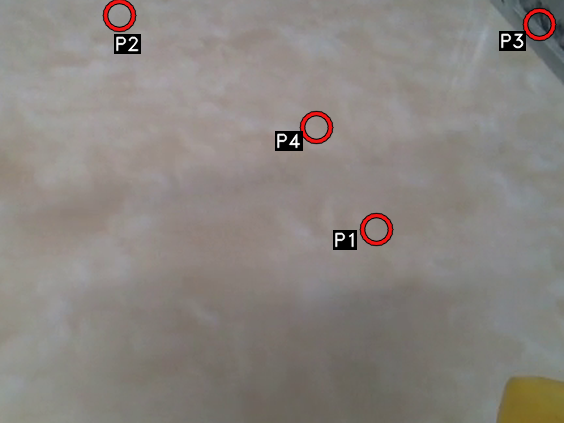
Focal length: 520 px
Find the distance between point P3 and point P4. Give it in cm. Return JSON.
{"estimate_cm": 27.7}
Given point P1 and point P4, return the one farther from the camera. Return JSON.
{"estimate": "point P4"}
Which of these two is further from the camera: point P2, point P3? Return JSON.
{"estimate": "point P3"}
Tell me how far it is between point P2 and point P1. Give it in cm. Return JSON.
{"estimate_cm": 25.8}
